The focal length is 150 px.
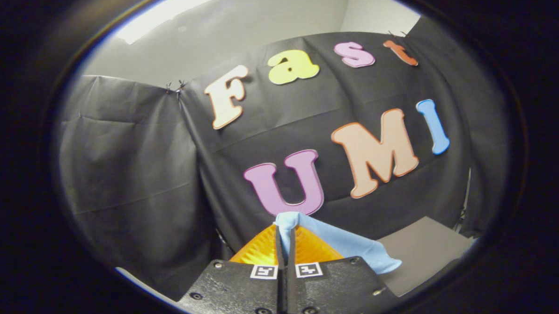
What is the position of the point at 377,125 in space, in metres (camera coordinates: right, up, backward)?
(0.356, 0.136, -0.470)

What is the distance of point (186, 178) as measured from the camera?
22.12 inches

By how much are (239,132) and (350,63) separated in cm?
58.0

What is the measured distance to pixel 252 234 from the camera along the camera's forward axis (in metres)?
0.59

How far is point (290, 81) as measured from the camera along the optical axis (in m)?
0.53

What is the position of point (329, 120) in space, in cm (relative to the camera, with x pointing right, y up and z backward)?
(17.4, 14.8, -50.7)

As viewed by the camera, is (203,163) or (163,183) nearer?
(163,183)

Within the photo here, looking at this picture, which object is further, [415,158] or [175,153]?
[175,153]

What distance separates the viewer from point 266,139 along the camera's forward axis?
556 mm

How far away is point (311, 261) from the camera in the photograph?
72mm

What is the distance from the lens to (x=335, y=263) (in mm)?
60

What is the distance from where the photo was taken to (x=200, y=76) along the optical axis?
0.63 metres

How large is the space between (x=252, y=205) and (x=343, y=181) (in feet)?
1.22

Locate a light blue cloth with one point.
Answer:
(339, 242)

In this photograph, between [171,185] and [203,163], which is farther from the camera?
[203,163]

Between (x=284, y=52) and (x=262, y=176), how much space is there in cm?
63.1

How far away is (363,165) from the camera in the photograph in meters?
0.48

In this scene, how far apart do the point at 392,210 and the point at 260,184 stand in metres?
0.55
